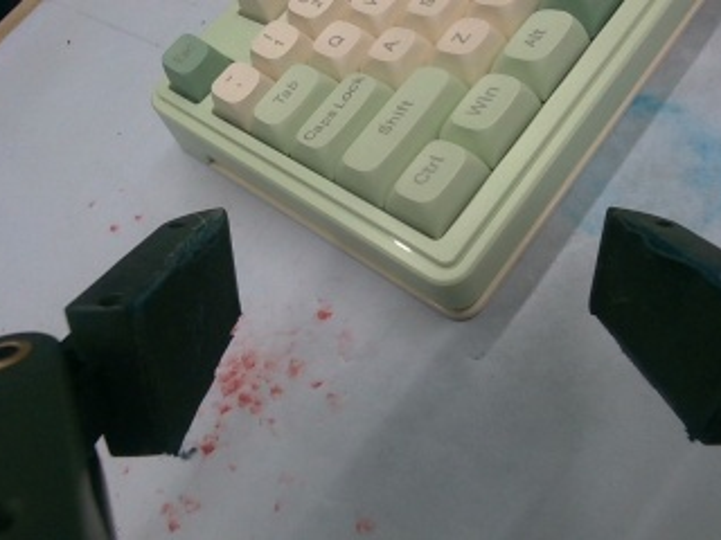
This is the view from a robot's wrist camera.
(1) So how far away from us is the spot at pixel 179,187 in this picture?
Solution: approx. 7.9 inches
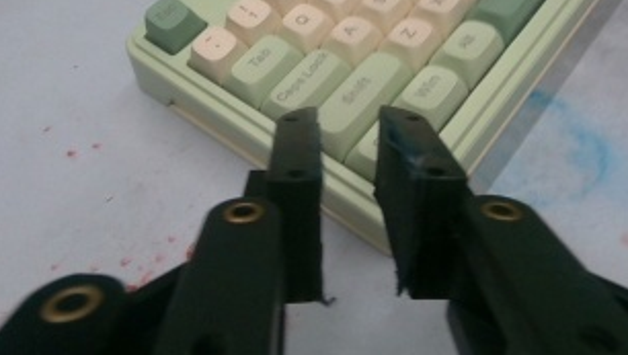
(2) So how far away from us is the spot at pixel 23,204 in this picture?
Solution: approx. 7.5 inches
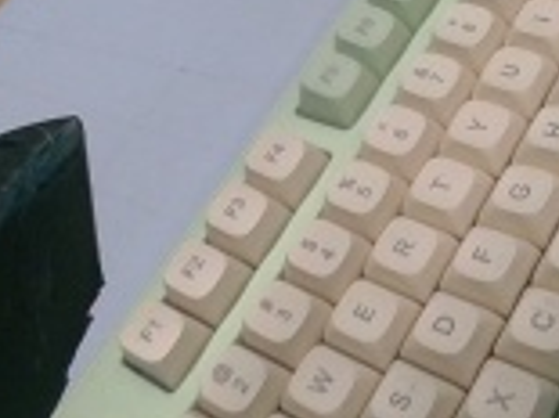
(3) So how far away from us is the spot at pixel 513,401 in this picture?
Solution: approx. 6.1 inches
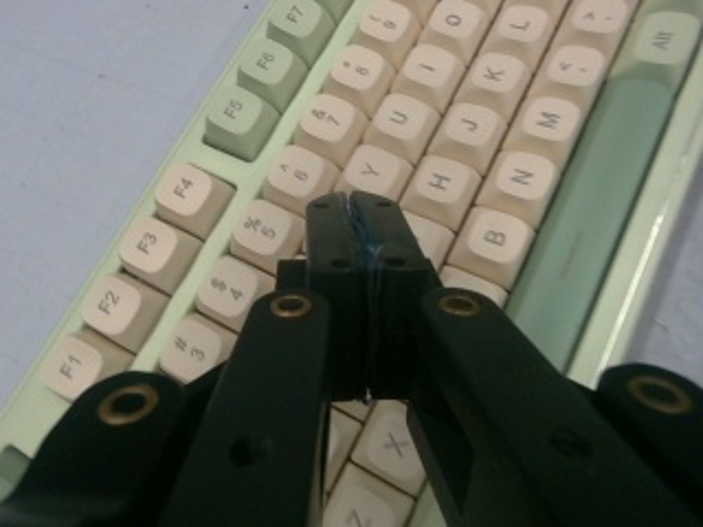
(4) So how far away from us is the spot at pixel 462,277 in this picture?
Solution: approx. 4.8 inches
